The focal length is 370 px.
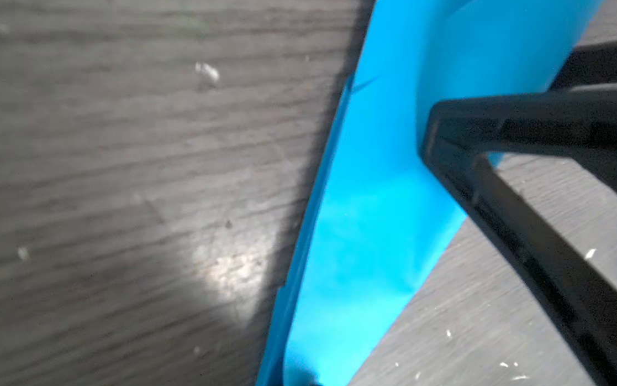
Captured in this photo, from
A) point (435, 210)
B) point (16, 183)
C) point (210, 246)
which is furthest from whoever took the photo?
point (435, 210)

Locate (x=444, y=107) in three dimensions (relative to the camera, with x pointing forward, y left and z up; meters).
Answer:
(0.087, -0.031, 0.018)

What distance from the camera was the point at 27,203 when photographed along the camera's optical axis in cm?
5.4

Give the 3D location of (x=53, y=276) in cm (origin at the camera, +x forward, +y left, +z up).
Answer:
(5.9, 4.2, -1.3)

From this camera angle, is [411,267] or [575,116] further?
[411,267]

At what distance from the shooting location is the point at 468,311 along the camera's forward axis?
0.469 feet

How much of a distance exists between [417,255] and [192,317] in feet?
0.210

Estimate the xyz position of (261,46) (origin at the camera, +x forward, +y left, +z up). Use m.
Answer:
(0.069, 0.009, 0.026)

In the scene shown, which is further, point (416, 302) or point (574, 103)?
point (416, 302)

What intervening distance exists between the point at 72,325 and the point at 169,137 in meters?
0.035

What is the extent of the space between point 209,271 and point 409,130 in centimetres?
5.7

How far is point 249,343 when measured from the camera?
86 millimetres

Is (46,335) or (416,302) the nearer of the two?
(46,335)

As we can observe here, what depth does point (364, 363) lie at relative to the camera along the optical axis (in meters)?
0.114

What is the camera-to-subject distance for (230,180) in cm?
7.2

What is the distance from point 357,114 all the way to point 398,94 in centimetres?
1.2

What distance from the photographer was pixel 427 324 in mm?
129

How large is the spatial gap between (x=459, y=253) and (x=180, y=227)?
0.319ft

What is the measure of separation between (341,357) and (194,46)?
81 millimetres

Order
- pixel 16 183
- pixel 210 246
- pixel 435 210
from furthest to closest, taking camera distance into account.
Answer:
pixel 435 210 > pixel 210 246 > pixel 16 183

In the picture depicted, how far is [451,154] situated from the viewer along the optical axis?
89 mm

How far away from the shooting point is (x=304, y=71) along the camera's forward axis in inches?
2.98

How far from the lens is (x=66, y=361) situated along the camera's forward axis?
0.063m
